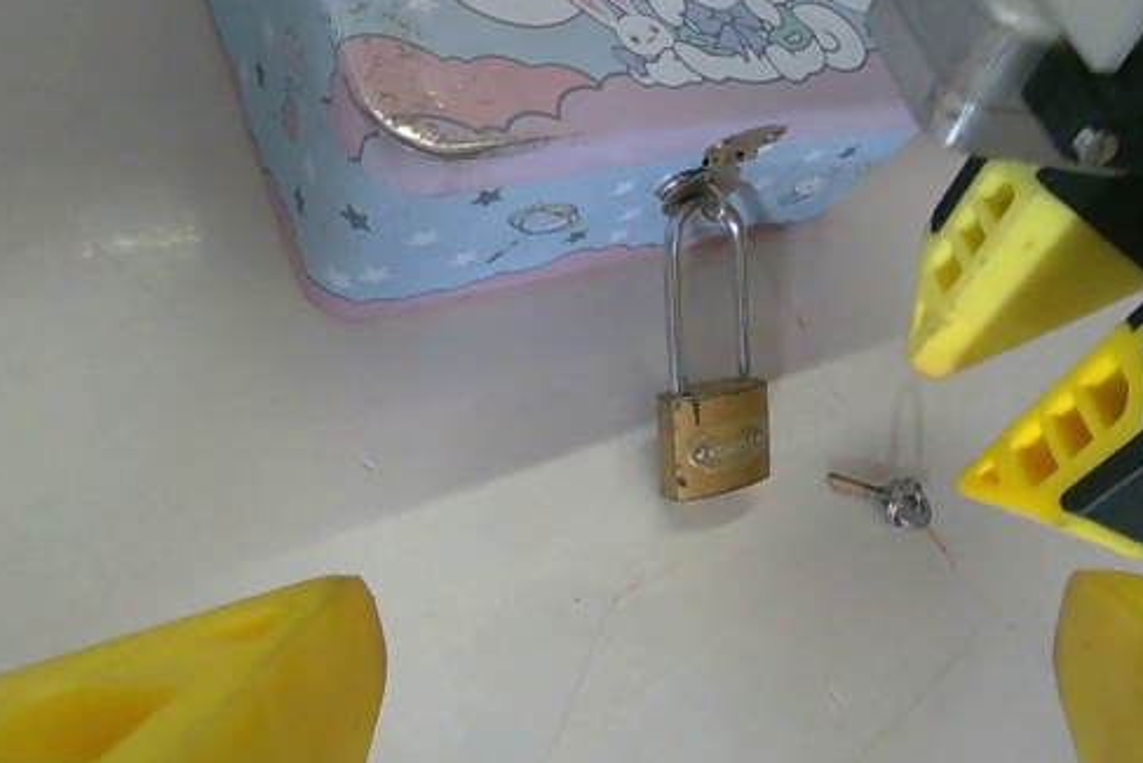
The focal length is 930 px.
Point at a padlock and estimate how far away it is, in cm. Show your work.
Location: (714, 421)
Edges: (713, 188), (713, 496)
Apparent span = 496 − 188 = 308 px
Real span ≈ 7.5 cm
Depth = focal length × real span / apparent span = 930 × 7.5 / 308 = 22.6 cm
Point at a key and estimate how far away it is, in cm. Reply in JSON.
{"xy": [902, 501], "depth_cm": 26.7}
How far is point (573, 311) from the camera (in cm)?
24.2
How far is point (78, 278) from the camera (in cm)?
18.7
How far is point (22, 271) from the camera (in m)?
0.182
